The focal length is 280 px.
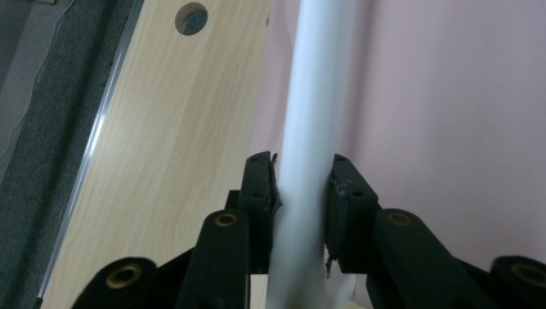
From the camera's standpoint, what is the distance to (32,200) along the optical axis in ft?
3.846

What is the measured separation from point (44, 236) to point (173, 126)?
3.858 feet

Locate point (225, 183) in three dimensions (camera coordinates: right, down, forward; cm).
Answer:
(-5.8, 3.5, 34.4)

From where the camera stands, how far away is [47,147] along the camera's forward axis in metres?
1.193

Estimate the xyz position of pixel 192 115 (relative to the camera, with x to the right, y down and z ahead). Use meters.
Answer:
(-0.105, -0.052, 0.365)

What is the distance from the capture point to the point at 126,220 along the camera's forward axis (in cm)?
36.8

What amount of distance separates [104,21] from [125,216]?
3.986 feet

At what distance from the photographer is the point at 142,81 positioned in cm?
38.8

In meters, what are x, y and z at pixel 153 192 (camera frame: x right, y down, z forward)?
(-0.155, 0.049, 0.363)

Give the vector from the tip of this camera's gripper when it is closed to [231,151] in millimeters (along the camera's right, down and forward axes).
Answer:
(-62, -12, 234)

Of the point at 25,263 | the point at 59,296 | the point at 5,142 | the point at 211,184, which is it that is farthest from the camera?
the point at 5,142

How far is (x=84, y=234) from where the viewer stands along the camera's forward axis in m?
0.380

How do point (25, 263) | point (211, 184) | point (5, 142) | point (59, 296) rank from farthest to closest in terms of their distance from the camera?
point (5, 142) > point (25, 263) > point (59, 296) > point (211, 184)

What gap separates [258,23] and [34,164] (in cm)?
132.7

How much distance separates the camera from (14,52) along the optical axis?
4.267ft

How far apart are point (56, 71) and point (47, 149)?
1.163ft

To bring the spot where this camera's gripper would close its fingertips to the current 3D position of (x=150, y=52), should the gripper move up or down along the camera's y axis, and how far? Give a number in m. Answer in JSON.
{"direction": "up", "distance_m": 0.152}

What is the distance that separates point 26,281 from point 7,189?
40.0 centimetres

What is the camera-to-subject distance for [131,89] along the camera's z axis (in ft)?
1.279

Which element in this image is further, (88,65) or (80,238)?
(88,65)

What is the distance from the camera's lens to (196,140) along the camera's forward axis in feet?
1.179

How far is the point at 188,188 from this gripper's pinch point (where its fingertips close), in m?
0.269

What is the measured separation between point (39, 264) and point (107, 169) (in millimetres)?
1120

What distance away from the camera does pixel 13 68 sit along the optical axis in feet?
4.228

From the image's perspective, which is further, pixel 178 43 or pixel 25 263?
pixel 25 263
